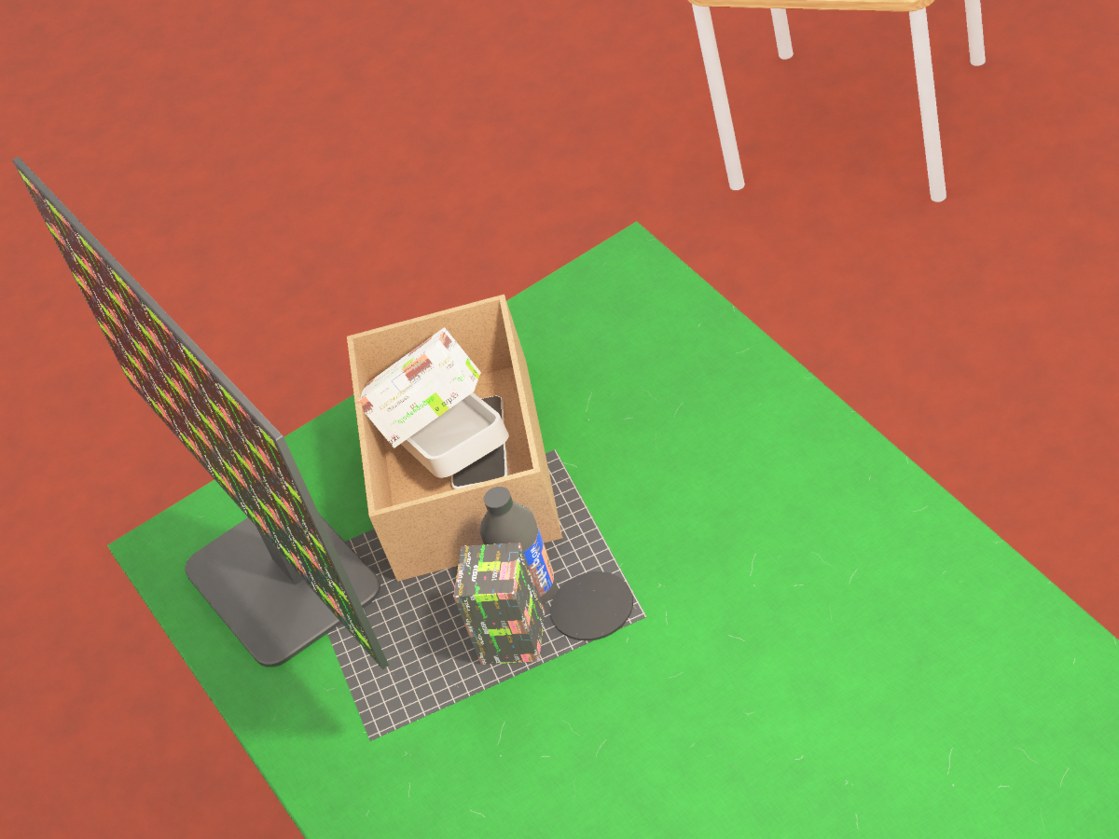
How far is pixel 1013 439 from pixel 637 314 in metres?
1.000

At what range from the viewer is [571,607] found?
2.430 meters

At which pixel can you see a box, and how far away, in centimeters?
(419, 388), 254.1 centimeters

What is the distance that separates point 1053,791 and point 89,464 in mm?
2226

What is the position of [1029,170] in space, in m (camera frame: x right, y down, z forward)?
(0.850, -0.451, 3.892)

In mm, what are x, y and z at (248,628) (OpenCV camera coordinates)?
(-361, 243, 2502)

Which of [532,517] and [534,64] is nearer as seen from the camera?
[532,517]

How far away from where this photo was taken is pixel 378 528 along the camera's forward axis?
8.021ft

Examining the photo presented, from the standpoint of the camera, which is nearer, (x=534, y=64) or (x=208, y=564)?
(x=208, y=564)

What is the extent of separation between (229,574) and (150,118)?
2.214 m

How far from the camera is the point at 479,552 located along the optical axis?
92.53 inches

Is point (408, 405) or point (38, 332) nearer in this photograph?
point (408, 405)

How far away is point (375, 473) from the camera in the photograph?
251.9 cm

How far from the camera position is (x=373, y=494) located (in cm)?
245.8

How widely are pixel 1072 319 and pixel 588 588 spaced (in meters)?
1.494

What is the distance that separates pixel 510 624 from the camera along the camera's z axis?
2345 millimetres

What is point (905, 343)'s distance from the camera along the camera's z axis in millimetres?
3673

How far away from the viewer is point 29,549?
378.9cm
